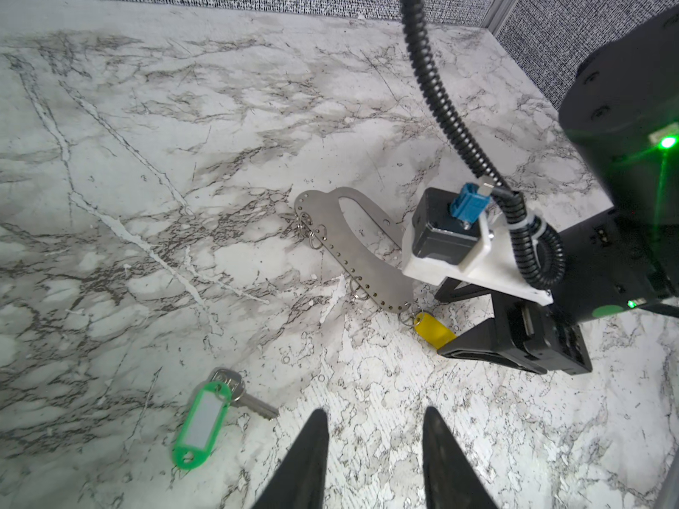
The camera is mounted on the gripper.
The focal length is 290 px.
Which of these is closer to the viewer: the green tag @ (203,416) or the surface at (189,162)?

the green tag @ (203,416)

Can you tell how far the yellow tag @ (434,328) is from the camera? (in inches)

10.0 inches

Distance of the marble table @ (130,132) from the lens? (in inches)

11.3 inches

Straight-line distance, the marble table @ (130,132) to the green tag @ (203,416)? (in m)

0.243 meters

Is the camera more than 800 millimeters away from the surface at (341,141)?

nope

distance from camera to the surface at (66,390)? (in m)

0.196 meters

